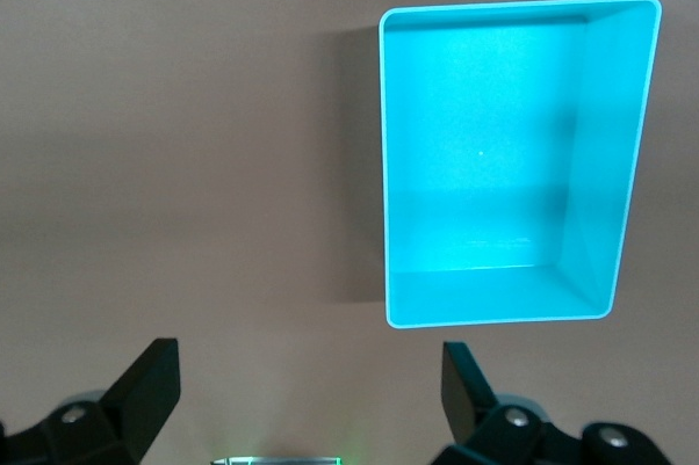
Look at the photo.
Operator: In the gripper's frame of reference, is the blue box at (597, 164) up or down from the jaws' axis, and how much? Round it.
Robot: up by 5 cm
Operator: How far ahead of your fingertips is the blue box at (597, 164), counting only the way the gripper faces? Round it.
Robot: around 31 cm
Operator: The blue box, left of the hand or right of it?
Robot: right
